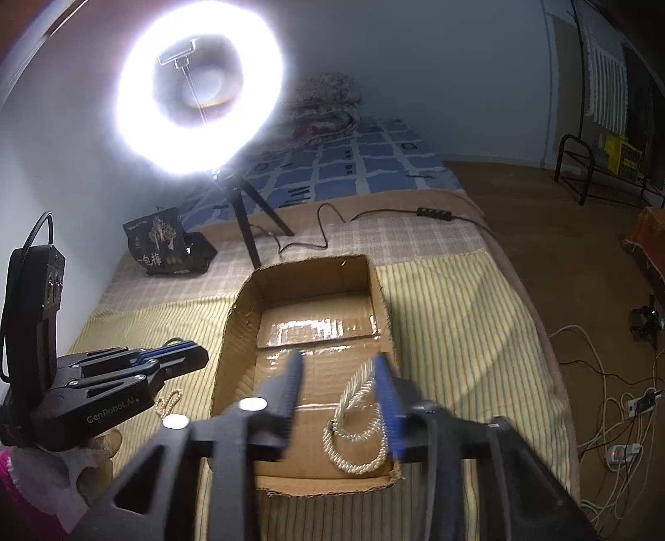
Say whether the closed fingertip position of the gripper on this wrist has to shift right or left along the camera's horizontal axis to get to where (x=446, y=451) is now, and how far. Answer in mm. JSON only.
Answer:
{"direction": "right", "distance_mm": 29}

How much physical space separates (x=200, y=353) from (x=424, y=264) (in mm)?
324

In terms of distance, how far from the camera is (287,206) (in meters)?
0.63

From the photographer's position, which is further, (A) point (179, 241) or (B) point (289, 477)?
(A) point (179, 241)

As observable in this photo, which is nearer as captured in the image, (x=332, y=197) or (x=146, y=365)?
(x=146, y=365)

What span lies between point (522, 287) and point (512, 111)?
5.457ft

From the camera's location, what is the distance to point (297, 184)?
0.73m

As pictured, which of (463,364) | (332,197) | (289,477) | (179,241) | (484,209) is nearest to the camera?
(289,477)

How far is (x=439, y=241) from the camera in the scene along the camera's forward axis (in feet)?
1.34

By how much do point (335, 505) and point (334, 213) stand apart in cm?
50.4

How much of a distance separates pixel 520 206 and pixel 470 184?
322mm

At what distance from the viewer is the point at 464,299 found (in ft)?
1.02

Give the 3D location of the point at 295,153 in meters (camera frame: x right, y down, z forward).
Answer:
(-0.166, -0.573, 0.963)

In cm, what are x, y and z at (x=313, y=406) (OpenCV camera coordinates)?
(-2.3, 12.7, 25.7)

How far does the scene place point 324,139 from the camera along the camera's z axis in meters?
0.99

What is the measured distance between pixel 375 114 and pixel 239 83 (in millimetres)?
1346

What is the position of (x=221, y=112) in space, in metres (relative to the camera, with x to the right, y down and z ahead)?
(-0.165, -0.257, 0.281)

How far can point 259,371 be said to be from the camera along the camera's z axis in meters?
0.30

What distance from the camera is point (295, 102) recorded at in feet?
2.76

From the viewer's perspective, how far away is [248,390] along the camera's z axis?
0.903ft

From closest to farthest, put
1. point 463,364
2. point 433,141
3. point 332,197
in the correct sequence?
point 463,364, point 332,197, point 433,141

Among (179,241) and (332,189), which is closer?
(179,241)

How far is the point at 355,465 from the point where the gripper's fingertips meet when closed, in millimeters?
156

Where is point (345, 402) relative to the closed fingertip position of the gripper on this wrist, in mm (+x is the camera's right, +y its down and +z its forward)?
(11, 83, 124)

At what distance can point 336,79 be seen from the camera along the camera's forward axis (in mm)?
792

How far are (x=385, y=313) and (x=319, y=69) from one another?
152.8cm

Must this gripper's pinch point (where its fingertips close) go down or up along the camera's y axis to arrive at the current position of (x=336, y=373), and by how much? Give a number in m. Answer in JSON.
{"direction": "down", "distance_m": 0.059}
